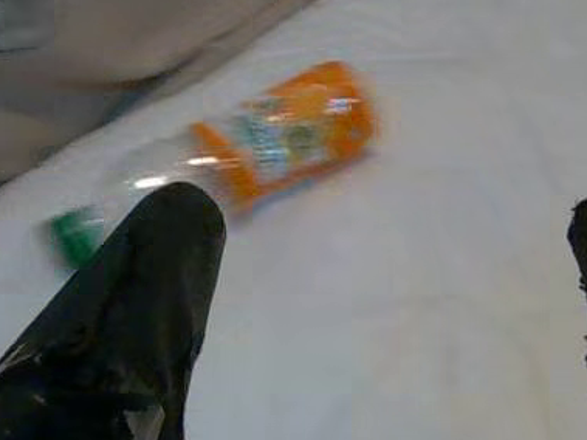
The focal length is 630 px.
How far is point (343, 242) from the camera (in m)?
0.324
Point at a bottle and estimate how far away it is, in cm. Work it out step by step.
Location: (312, 123)
Opposite edges: (54, 245), (367, 98)
Size in the image = sqrt((367 - 54)^2 + (245 - 98)^2) = 346 px
Real size ≈ 17.5 cm
Depth = focal length * real size / size in the image = 630 * 17.5 / 346 = 31.9 cm
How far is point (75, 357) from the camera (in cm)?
6.3
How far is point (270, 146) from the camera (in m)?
0.324
